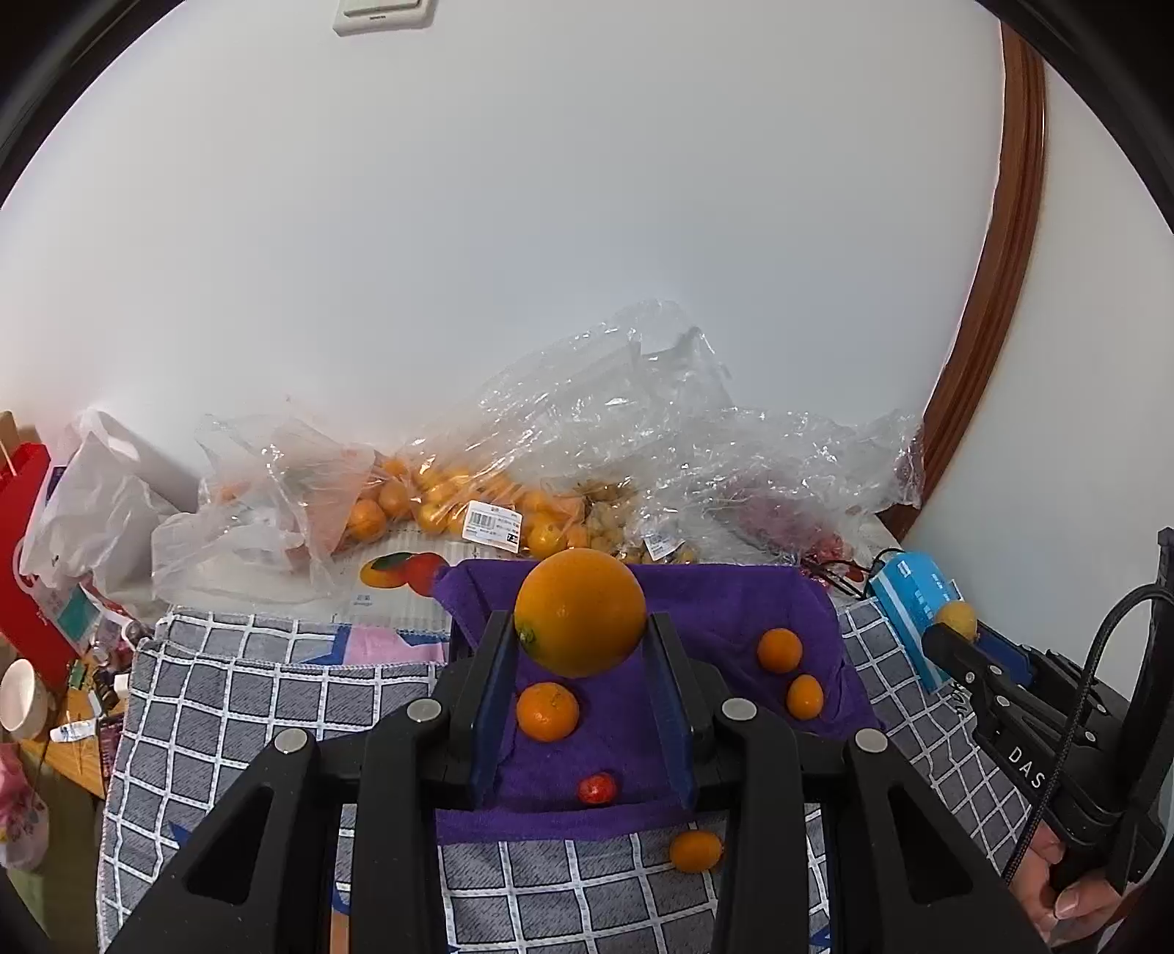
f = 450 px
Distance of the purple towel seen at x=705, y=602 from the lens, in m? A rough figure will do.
0.39 metres

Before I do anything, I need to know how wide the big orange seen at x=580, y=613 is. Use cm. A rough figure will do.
3 centimetres

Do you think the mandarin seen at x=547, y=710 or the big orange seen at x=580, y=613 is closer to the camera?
the big orange

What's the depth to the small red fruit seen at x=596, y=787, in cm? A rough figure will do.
24 centimetres

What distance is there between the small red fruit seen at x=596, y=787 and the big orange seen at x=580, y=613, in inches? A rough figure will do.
8 inches

